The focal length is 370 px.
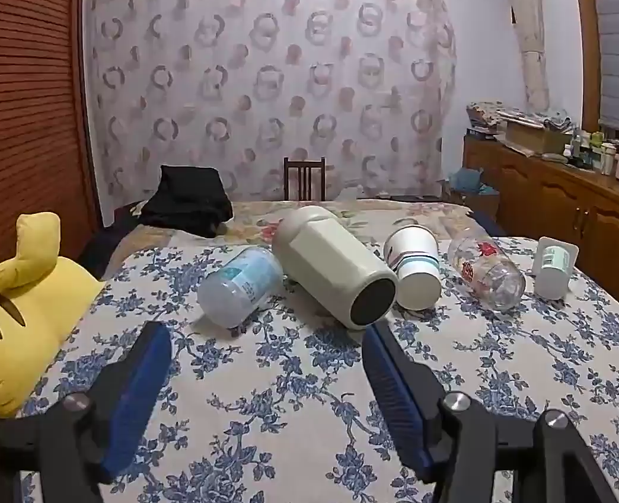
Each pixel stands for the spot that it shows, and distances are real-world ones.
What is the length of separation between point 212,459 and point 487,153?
2208 millimetres

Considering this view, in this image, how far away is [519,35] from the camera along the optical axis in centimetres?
168.3

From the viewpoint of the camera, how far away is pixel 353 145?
2129 mm

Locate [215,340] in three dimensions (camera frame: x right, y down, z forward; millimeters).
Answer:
(-87, 85, 328)

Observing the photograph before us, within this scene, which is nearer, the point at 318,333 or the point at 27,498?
the point at 27,498

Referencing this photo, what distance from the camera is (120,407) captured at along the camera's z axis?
7.2 centimetres

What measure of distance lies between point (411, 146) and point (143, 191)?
169.1 centimetres

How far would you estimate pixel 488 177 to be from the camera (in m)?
1.967

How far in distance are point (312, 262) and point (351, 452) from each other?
0.615 ft

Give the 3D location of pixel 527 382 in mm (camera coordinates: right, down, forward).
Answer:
(199, 118, 270)

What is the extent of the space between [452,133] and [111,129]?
2170 millimetres

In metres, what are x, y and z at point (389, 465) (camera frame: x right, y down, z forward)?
(0.057, 0.143, 0.210)

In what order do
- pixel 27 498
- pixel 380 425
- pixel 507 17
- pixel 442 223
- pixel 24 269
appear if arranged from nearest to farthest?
pixel 27 498, pixel 380 425, pixel 24 269, pixel 442 223, pixel 507 17

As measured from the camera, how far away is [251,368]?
29.7cm

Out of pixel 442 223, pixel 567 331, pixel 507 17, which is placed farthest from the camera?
pixel 507 17

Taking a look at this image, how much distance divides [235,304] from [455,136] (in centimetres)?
226.8

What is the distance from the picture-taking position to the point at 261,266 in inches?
14.30

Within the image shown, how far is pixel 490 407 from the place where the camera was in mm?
250

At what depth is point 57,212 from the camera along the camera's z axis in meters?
0.930

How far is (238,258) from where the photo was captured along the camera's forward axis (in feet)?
1.198

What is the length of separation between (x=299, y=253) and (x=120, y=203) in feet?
6.945

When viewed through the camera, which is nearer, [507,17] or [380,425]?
[380,425]

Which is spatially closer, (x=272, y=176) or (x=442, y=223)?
(x=442, y=223)
